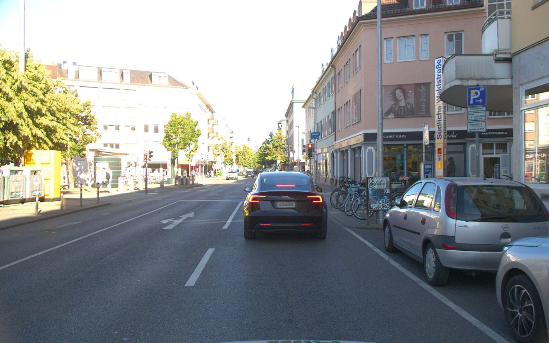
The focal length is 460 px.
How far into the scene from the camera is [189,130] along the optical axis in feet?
159

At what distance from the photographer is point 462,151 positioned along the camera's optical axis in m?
29.7

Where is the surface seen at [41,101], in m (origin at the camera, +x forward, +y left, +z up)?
(23.58, 12.12, 3.26)

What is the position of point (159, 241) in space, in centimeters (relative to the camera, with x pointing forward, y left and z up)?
(986, 254, -149)

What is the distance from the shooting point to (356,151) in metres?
36.4

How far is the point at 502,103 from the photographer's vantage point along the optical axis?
1689cm

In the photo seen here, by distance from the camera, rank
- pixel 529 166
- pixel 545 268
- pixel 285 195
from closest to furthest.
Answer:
pixel 545 268 < pixel 285 195 < pixel 529 166

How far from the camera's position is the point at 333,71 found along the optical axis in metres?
45.2

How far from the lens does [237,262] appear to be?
7609 millimetres

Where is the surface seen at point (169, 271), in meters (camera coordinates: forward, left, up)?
(6.92, 1.65, -1.47)

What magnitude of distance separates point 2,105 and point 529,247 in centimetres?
2108

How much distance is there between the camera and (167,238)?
10.2 metres

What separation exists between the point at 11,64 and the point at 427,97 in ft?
77.6

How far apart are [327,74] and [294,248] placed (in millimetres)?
40389

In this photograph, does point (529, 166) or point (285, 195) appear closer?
point (285, 195)

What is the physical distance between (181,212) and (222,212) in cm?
146

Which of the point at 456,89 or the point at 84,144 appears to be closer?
the point at 456,89

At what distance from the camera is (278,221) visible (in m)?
9.46

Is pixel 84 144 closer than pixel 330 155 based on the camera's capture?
Yes

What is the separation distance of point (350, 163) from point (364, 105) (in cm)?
632

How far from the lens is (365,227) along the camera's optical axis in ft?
40.2

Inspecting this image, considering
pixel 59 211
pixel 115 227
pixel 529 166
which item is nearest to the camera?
pixel 529 166

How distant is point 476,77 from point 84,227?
11688 mm
